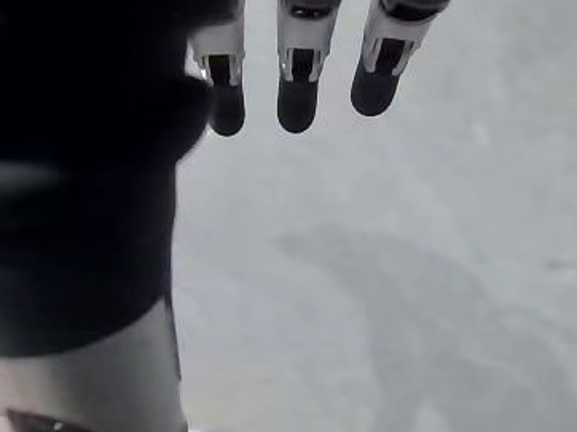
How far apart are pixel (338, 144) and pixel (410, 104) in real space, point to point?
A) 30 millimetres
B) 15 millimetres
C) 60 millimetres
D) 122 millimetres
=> C
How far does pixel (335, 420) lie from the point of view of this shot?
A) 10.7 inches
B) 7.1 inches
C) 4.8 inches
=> A
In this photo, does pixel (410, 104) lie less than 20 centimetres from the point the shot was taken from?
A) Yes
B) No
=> B
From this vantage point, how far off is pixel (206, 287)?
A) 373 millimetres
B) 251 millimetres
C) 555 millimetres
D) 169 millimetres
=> B
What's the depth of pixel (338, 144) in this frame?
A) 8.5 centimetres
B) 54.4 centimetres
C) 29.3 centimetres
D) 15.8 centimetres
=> C
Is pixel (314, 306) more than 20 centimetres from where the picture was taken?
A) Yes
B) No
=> A
